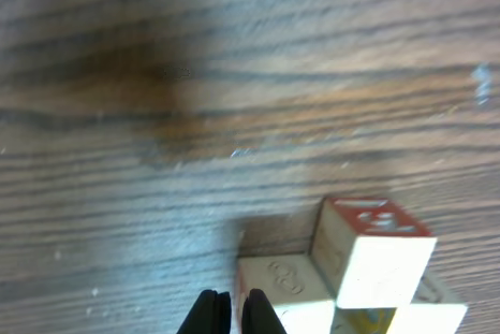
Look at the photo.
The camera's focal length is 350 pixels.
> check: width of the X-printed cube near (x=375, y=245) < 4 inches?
Yes.
